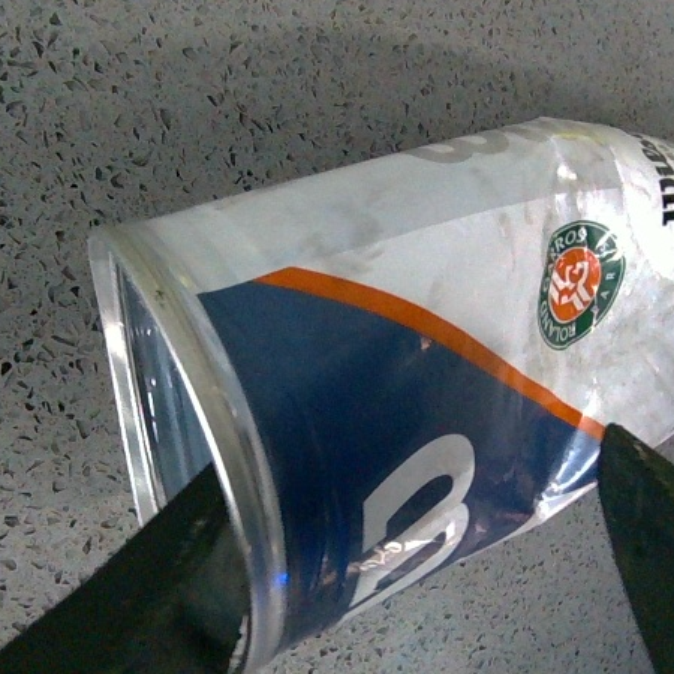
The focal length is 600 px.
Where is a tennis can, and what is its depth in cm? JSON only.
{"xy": [463, 345], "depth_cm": 9.8}
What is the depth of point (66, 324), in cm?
12.3
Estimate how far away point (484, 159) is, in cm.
11.3
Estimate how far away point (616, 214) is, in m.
0.121
